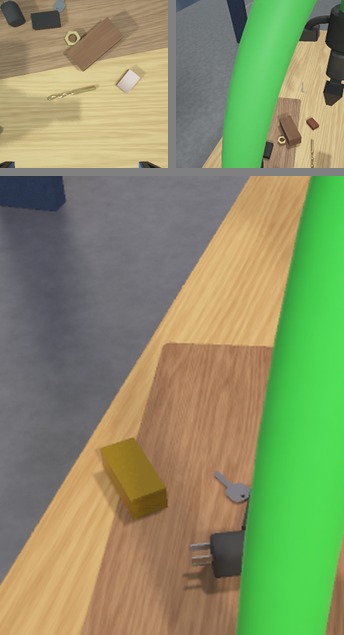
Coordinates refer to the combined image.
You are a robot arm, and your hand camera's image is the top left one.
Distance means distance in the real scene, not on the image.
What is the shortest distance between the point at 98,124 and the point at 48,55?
6.61 inches

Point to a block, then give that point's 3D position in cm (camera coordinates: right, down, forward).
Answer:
(95, 44), at (2.0, -6.8, 33.1)

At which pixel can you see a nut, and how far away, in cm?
(69, 35), 36.1 cm

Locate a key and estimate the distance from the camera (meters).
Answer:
(61, 3), 0.366 meters

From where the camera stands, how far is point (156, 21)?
1.183 ft

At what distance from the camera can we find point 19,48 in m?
0.380

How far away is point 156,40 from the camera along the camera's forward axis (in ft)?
1.190

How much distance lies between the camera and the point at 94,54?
33.3 centimetres

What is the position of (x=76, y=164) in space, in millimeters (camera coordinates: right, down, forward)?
(-15, 163, 392)

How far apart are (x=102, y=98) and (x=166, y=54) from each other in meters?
0.151

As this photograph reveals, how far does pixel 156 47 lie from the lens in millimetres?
364

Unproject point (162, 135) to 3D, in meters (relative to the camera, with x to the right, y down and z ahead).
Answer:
(0.159, 0.105, 0.378)

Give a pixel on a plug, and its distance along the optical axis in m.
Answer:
[12, 12], 0.340 m

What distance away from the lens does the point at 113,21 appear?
0.365m

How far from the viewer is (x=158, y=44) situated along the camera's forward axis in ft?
1.192

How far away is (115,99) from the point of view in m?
0.378
